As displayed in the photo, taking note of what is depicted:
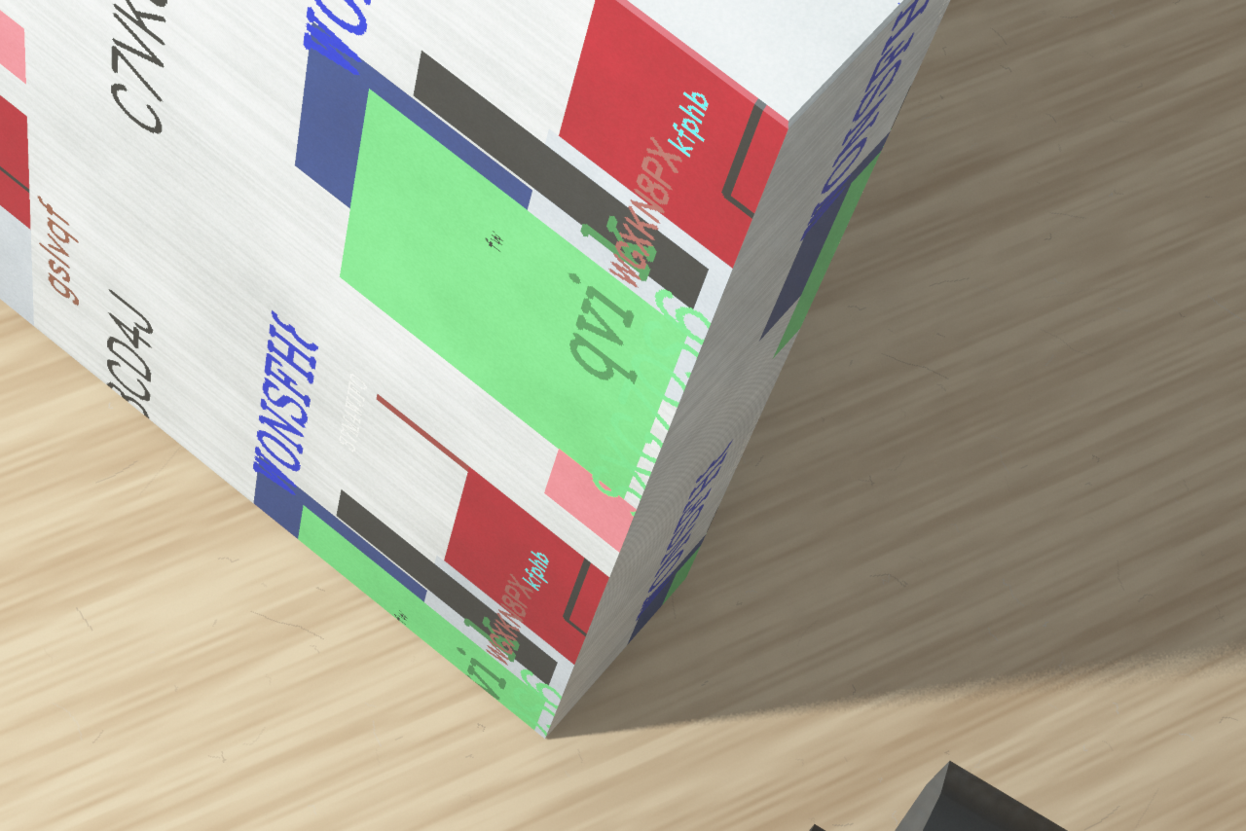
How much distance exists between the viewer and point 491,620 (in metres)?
0.67

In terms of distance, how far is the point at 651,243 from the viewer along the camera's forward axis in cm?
50.4

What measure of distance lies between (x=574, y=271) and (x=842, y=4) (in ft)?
0.28

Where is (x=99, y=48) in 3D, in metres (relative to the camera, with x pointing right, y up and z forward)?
(-0.108, 0.076, 0.590)

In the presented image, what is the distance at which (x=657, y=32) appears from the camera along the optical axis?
45.8 centimetres

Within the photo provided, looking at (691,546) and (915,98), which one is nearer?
(691,546)

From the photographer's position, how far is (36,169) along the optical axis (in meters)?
0.65

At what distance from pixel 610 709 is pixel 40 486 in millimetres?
150

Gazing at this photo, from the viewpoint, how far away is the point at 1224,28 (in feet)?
2.72

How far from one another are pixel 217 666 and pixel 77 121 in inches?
5.63

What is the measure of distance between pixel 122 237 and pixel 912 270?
228 mm

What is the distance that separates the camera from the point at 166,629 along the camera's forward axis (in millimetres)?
691

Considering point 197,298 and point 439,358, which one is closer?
point 439,358

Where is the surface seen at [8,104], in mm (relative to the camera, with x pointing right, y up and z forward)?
(-137, 69, 638)

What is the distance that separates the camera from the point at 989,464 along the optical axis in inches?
29.51

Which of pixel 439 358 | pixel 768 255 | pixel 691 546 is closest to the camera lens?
pixel 768 255

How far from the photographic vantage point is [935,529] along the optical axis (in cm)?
73.8

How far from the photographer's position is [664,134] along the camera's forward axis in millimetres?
478

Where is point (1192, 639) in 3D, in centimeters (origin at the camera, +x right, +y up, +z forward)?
(14.6, -5.8, 73.6)

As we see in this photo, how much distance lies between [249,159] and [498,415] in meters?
0.07

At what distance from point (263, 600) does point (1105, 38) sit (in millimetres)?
298

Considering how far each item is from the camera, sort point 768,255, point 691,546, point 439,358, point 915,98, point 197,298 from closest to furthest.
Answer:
point 768,255, point 439,358, point 197,298, point 691,546, point 915,98

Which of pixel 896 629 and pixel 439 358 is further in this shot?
pixel 896 629
